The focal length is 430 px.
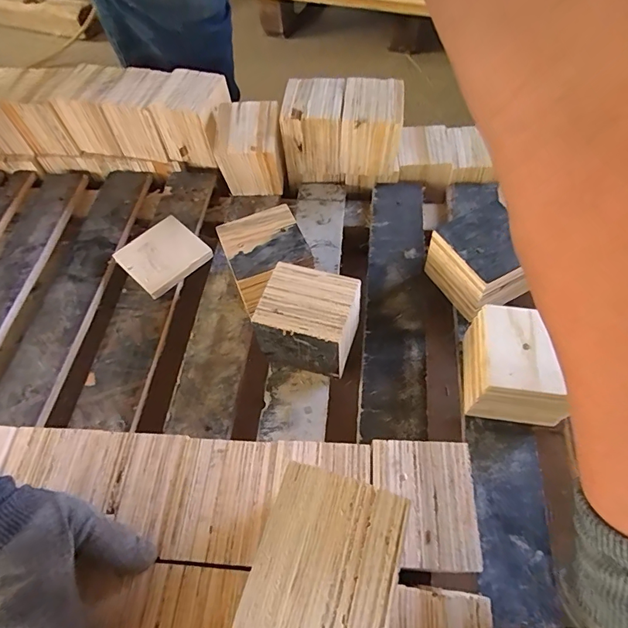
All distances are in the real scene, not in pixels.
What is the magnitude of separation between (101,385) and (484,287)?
0.438m

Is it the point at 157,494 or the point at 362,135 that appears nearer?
the point at 157,494

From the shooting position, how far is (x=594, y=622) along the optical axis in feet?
0.785

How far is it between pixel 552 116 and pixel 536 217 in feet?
0.137

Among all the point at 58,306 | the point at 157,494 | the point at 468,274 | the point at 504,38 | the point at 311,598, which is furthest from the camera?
the point at 58,306

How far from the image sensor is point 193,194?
64.9 cm

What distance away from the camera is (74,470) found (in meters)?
0.364

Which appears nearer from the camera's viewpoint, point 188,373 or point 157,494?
point 157,494

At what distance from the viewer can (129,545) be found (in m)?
0.314

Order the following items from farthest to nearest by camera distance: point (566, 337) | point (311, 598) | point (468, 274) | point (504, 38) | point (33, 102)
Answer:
point (33, 102) → point (468, 274) → point (311, 598) → point (566, 337) → point (504, 38)

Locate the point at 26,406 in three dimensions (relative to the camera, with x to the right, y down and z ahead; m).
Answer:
(-0.324, 0.105, 0.489)

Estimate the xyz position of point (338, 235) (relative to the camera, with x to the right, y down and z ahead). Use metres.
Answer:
(0.034, -0.108, 0.593)

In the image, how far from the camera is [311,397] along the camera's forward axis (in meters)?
0.474

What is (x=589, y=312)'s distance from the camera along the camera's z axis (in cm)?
17.7

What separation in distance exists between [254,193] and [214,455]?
1.293 feet

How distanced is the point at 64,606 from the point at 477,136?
0.703 metres

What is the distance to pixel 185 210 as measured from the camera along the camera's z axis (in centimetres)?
63.4

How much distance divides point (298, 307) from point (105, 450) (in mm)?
212

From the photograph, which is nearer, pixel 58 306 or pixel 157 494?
pixel 157 494

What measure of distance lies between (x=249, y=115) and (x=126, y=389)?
1.256 ft

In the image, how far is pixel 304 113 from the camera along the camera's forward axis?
55.5 cm

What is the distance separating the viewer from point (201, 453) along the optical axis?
14.20 inches

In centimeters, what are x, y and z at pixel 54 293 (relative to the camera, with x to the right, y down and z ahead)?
(-34.0, -2.7, 56.8)
